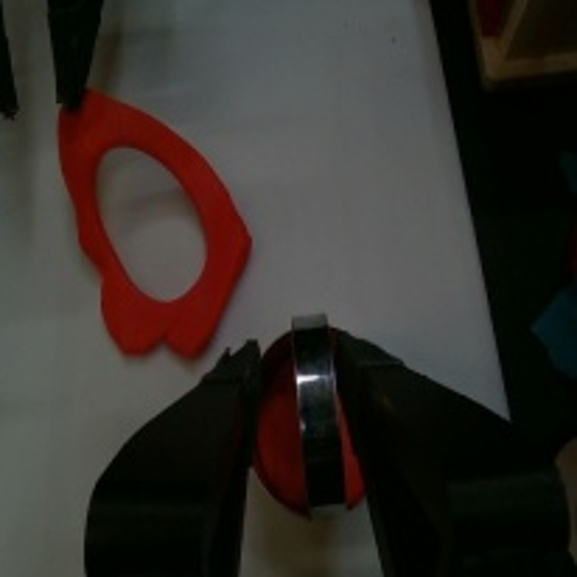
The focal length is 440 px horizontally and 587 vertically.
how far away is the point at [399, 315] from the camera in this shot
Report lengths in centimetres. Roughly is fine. The distance from the camera to the point at [399, 315] is 21 centimetres.
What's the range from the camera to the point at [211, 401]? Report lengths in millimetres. The point at [211, 401] appears at a camera distance of 100 millimetres.
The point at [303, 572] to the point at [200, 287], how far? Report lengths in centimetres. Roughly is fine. The real-world distance between the point at [303, 572] and the point at [200, 287] is approximately 10 centimetres.
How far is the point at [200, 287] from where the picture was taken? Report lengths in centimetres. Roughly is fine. Measured from the camera, the point at [200, 287] is 20 centimetres away.
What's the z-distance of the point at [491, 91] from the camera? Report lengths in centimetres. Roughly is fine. The point at [491, 91] sits 24 centimetres from the camera.
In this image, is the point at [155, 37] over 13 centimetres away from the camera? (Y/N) Y
